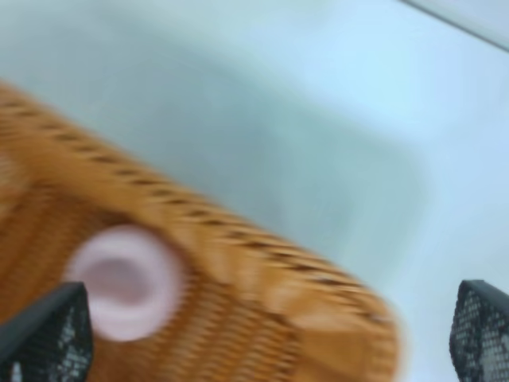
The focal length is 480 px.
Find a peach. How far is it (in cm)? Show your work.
Position in the image: (126, 280)
Edges: (101, 232), (156, 330)
Size in pixels = √((156 − 101)² + (330 − 232)²) = 112 px
Actual size ≈ 6.9 cm
Distance = focal length × actual size ÷ size in pixels = 480 × 6.9 ÷ 112 = 29.6 cm
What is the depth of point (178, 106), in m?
0.342
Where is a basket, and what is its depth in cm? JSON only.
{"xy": [262, 306], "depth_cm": 31.3}
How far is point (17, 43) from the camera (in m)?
0.347
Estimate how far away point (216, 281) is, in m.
0.318
